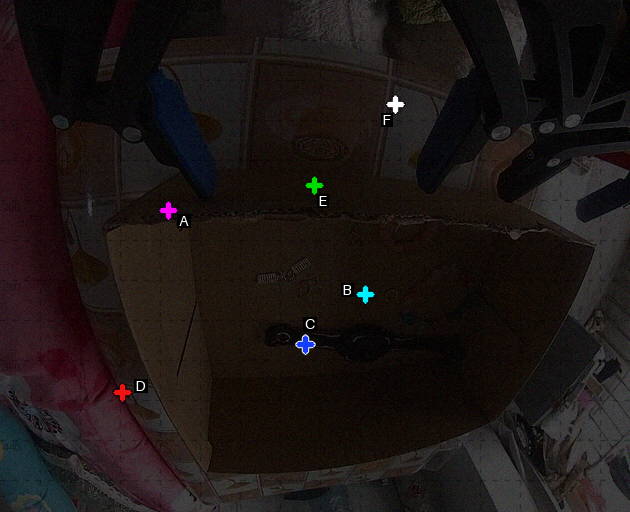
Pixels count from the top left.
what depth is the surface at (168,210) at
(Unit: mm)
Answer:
~94 millimetres
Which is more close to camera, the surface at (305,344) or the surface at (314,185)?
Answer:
the surface at (314,185)
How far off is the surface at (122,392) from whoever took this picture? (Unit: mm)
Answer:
~254 millimetres
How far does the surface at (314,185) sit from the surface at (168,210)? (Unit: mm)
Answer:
~77 millimetres
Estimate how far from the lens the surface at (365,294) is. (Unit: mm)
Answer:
~255 millimetres
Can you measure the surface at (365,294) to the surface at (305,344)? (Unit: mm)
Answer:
~74 millimetres
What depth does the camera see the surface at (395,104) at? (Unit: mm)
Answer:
~186 millimetres
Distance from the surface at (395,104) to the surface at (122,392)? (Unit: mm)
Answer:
~405 millimetres
